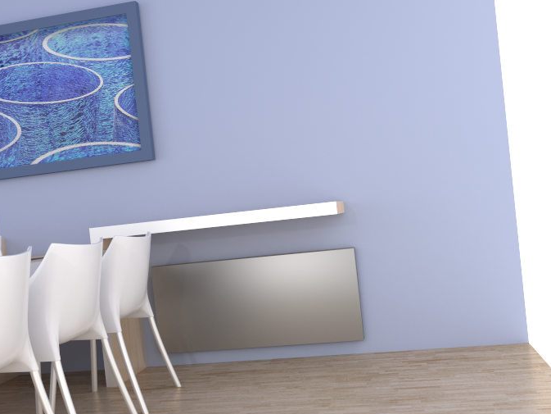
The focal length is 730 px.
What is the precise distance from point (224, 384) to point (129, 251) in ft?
2.76

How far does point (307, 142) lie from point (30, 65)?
5.56 feet

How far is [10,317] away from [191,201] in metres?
2.00

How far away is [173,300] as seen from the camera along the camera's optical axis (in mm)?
4089

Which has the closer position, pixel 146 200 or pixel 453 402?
pixel 453 402

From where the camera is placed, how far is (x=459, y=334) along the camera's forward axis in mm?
3903

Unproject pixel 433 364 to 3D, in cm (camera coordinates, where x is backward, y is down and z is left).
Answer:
(-356, 77, -77)

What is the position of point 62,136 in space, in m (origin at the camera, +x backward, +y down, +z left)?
(-4.21, -0.41, 1.24)

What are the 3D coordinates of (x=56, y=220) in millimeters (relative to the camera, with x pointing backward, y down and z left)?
(-4293, 78, 1308)

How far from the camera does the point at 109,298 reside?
3.19 metres

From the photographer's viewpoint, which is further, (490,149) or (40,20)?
(40,20)

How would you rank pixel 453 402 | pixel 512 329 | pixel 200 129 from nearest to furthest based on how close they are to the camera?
pixel 453 402, pixel 512 329, pixel 200 129

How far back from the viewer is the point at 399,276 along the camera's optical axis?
156 inches

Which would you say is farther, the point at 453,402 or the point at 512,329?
the point at 512,329

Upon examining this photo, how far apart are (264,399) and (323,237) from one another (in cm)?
112

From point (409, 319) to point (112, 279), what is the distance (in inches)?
65.3

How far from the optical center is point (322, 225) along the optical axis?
402cm

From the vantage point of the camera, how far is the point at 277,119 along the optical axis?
4061mm

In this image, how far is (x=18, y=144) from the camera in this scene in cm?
426

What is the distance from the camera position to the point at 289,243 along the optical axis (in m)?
4.06

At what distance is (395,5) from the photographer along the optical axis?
13.0ft

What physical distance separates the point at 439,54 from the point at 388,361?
1.63 metres

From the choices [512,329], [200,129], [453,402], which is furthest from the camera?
[200,129]
